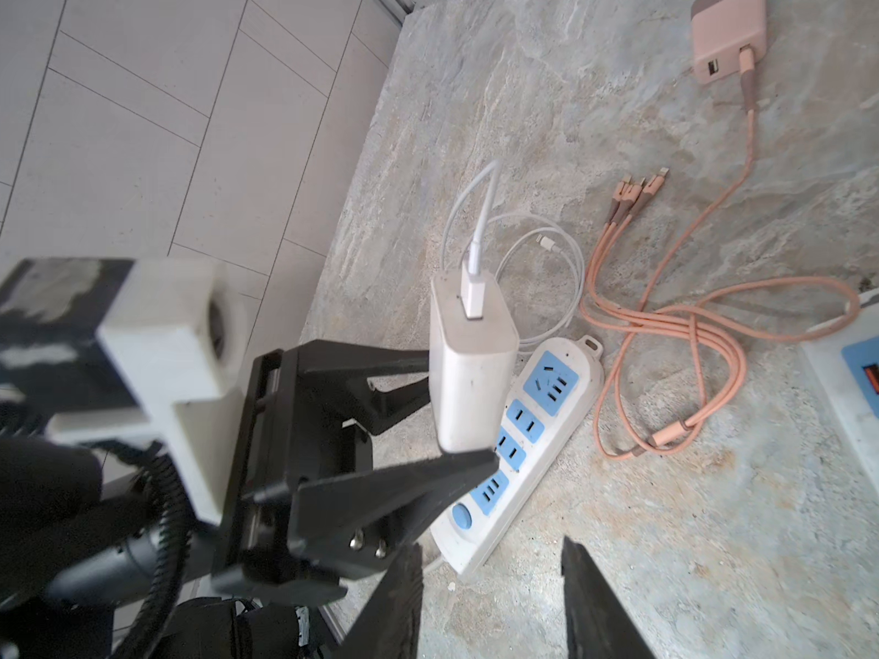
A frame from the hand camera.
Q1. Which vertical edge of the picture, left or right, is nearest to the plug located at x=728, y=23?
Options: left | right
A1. right

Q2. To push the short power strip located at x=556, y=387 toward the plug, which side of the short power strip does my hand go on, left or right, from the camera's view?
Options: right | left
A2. left

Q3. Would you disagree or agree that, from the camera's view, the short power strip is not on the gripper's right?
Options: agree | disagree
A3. disagree

